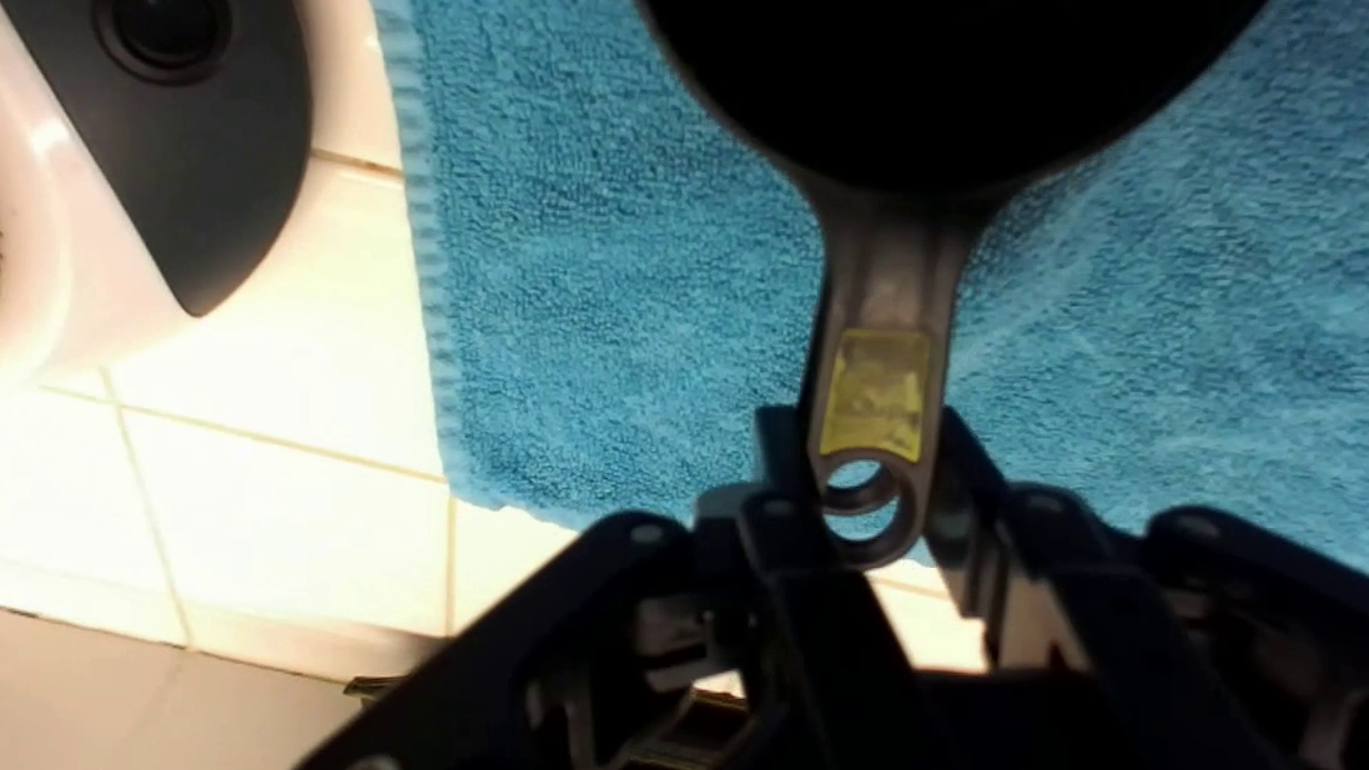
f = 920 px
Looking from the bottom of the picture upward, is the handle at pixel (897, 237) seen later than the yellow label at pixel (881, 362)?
yes
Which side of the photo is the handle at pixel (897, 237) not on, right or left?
left
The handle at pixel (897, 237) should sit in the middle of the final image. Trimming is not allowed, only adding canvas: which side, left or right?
right
